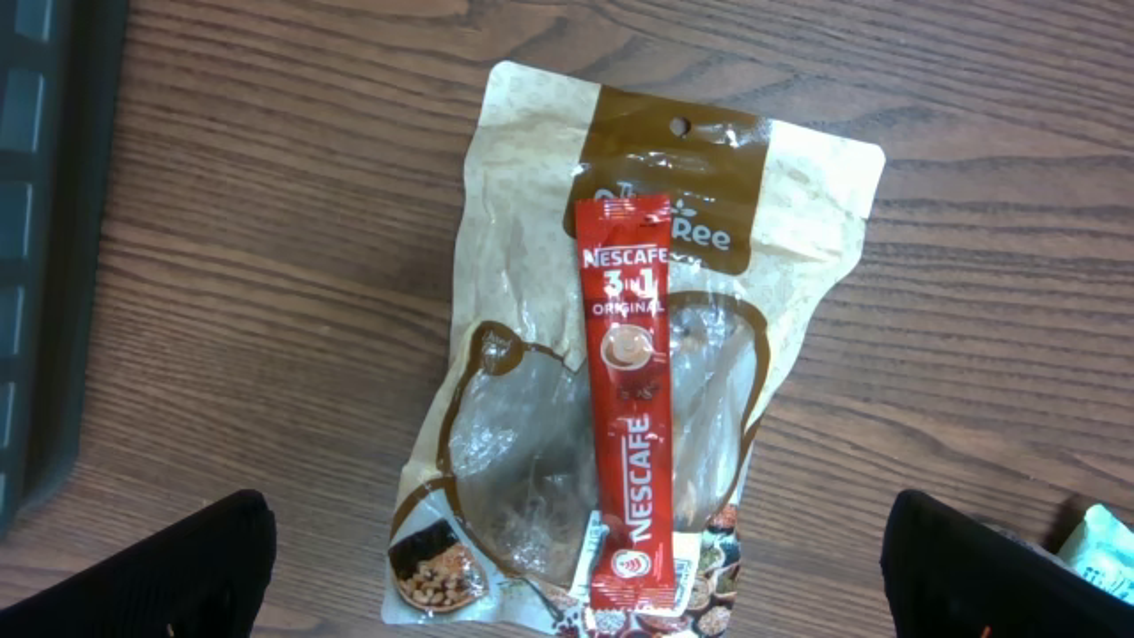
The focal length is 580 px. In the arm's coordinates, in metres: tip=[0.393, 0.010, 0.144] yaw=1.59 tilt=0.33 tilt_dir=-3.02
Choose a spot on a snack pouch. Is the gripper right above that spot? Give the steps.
Snack pouch: at (498, 530)
Where the gripper would land: (578, 368)
Offset right in the picture ~ -0.031 m
Offset up in the picture ~ -0.066 m
Picture right, in the arm's axes = (cos(yaw), sin(yaw)) = (cos(1.59), sin(1.59)) = (-0.019, 1.000)
Picture up, in the arm's axes = (-sin(yaw), cos(yaw)) = (-1.000, -0.019)
Move = offset right * picture right + offset up * picture up = -0.031 * (-0.019, 1.000) + (-0.066) * (-1.000, -0.019) = (0.067, -0.030) m
Goal = tip + move = (0.393, 0.010) + (0.067, -0.030) = (0.460, -0.020) m
Length of the move = sqrt(0.067**2 + (-0.030)**2) = 0.073 m
Lined up (within 0.02 m)? 0.073 >= 0.02, so no
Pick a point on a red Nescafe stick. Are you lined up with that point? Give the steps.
Red Nescafe stick: at (621, 224)
Where the gripper would land: (578, 368)
Offset right in the picture ~ 0.014 m
Offset up in the picture ~ 0.054 m
Picture right, in the arm's axes = (cos(yaw), sin(yaw)) = (cos(1.59), sin(1.59)) = (-0.019, 1.000)
Picture up, in the arm's axes = (-sin(yaw), cos(yaw)) = (-1.000, -0.019)
Move = offset right * picture right + offset up * picture up = 0.014 * (-0.019, 1.000) + 0.054 * (-1.000, -0.019) = (-0.054, 0.013) m
Goal = tip + move = (0.393, 0.010) + (-0.054, 0.013) = (0.339, 0.023) m
Length of the move = sqrt((-0.054)**2 + 0.013**2) = 0.056 m
Lined up (within 0.02 m)? 0.056 >= 0.02, so no
